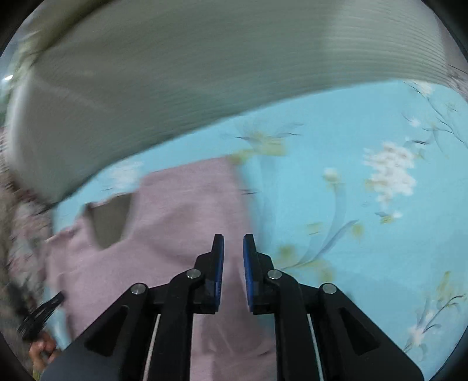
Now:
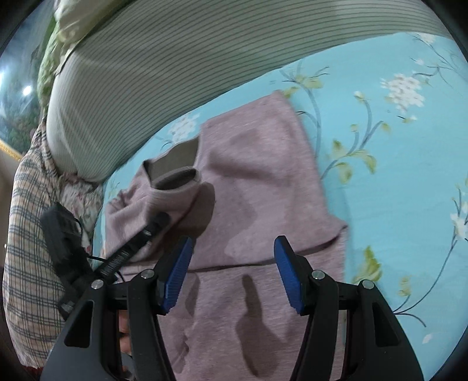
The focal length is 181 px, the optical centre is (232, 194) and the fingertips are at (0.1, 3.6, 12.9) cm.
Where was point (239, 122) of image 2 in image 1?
[178, 186]
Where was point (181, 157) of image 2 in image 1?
[119, 212]
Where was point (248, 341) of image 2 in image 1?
out of view
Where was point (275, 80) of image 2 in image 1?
[227, 134]
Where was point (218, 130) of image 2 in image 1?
[155, 191]
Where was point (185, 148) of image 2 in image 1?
[124, 202]
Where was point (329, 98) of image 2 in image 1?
[291, 175]
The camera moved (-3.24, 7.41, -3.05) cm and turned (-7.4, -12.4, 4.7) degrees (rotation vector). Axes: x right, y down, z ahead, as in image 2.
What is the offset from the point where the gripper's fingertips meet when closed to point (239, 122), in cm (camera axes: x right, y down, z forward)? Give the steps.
Match in image 1: (178, 186)
Lens distortion: too large to triangulate
Depth ≈ 25.7 cm
Right of the camera ≈ 1.1 cm
Down from the camera ≈ -10.9 cm
Offset = (right, down, depth) - fingertips = (1.1, -10.9, 25.7) - (0.1, 3.6, 12.9) = (1.0, -14.5, 12.8) cm
Is that point where the fingertips would close? no
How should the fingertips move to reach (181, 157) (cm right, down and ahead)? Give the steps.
Match in image 1: (119, 212)
Lens distortion: too large to triangulate
Depth ≈ 31.3 cm
Right of the camera ≈ -9.1 cm
Down from the camera ≈ -6.7 cm
Offset = (right, down, depth) - fingertips = (-9.1, -6.7, 31.3) - (0.1, 3.6, 12.9) = (-9.2, -10.3, 18.4) cm
Is that point where the fingertips would close? no
